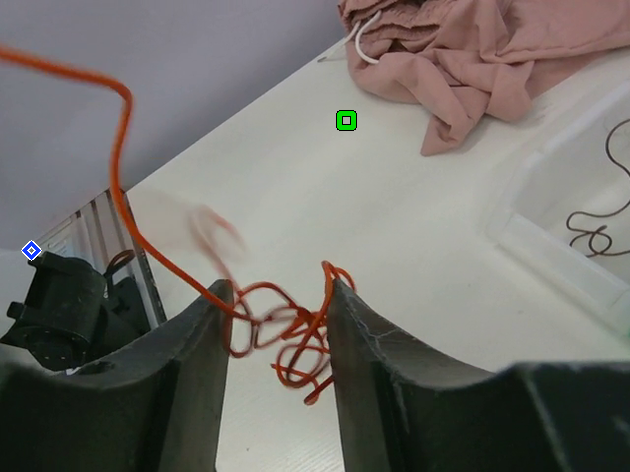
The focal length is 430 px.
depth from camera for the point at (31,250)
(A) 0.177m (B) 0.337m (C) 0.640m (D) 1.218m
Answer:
C
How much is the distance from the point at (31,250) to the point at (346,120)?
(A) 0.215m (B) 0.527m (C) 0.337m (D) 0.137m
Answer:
B
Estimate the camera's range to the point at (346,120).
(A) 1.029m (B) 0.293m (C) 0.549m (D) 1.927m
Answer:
C
